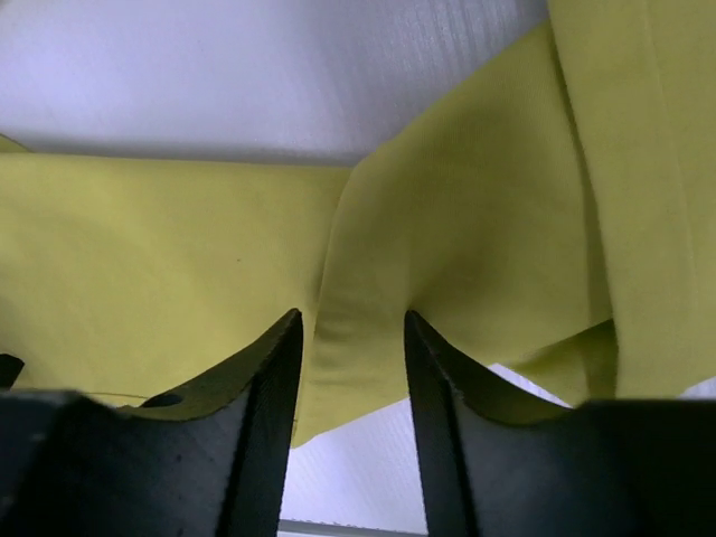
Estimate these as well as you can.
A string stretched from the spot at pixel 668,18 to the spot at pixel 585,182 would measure 36 millimetres.
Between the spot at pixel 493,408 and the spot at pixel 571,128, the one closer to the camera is the spot at pixel 493,408.
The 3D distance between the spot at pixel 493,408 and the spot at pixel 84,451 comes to 56 millimetres.
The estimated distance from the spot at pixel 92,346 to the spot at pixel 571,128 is 237 millimetres.
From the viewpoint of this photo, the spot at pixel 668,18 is 88 millimetres away.
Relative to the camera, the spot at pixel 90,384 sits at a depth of 248 millimetres.
